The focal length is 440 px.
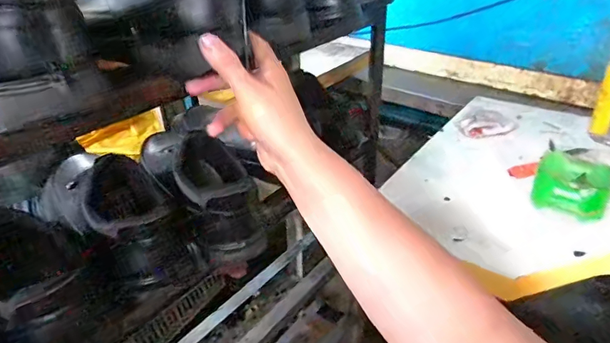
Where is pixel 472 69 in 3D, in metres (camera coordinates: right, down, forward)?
(0.460, -0.280, 1.185)

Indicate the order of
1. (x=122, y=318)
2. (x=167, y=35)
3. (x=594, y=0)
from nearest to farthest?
(x=167, y=35) < (x=122, y=318) < (x=594, y=0)

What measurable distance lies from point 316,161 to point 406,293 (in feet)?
0.43

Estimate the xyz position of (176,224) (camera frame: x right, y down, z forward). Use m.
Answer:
(-0.143, 0.059, 0.495)

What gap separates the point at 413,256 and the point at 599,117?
63.6cm

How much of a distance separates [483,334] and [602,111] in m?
0.64

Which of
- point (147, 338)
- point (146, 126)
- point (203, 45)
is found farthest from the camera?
point (146, 126)

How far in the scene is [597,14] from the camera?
976 millimetres

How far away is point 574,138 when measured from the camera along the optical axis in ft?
2.64

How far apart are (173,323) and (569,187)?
114.8cm

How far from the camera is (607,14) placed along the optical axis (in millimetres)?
942

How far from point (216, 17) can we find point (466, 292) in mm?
315

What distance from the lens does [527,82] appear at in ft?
3.59

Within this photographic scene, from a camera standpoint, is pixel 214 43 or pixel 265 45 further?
pixel 265 45

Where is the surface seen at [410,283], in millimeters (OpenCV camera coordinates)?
(87, 93, 362)

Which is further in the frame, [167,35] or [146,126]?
[146,126]

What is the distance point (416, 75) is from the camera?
4.300 ft

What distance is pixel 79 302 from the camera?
44.8 centimetres

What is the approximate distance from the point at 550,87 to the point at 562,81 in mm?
33

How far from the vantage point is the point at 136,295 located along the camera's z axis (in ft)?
1.56

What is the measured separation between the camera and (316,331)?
1.21m

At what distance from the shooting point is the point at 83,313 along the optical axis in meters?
0.45

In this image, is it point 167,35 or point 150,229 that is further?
point 150,229
